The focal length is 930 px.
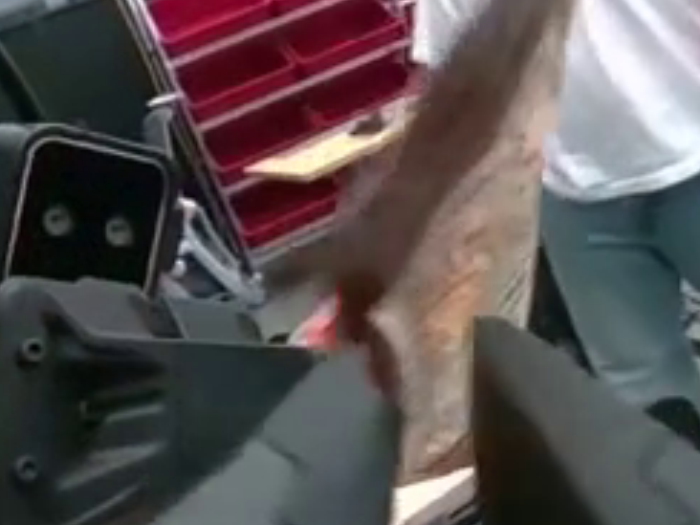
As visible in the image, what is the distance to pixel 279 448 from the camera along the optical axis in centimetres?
7.3

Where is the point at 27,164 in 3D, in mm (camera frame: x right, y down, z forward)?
(-84, -26, 240)

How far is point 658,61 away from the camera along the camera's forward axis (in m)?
1.30

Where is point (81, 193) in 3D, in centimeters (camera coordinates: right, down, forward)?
(-7.3, -1.9, 25.0)

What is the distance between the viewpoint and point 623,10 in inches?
50.75

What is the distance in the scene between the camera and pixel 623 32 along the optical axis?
1298 mm

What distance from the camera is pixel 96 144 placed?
0.828ft

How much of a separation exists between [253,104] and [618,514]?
402.3 cm

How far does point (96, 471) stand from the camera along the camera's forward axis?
0.20m

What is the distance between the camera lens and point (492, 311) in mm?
104

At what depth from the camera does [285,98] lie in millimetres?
4061

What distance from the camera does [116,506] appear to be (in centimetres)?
19.4

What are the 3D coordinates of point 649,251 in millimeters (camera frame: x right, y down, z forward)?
(480, -21, 1495)

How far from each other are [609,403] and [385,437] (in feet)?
0.07
